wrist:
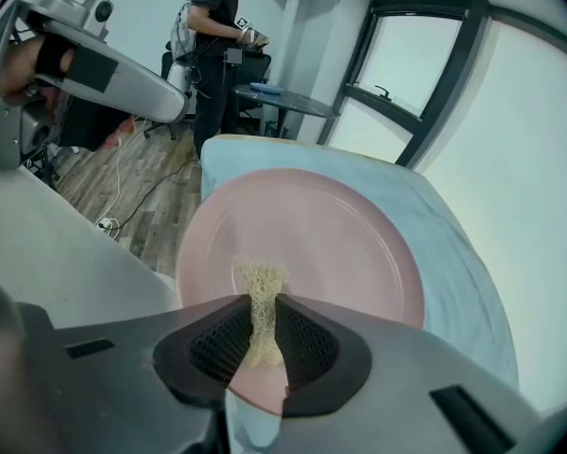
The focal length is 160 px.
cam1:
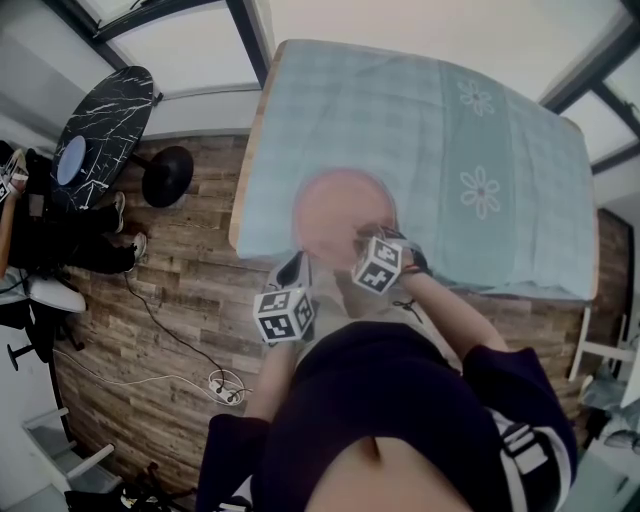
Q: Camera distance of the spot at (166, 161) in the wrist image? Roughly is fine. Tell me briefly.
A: Approximately 48 inches.
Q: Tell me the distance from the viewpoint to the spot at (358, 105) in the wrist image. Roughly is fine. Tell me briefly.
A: Looks like 44 inches.
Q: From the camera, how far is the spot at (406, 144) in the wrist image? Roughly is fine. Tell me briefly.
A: Estimated at 33 inches.
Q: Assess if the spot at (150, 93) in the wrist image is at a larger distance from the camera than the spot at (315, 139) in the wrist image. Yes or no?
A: no
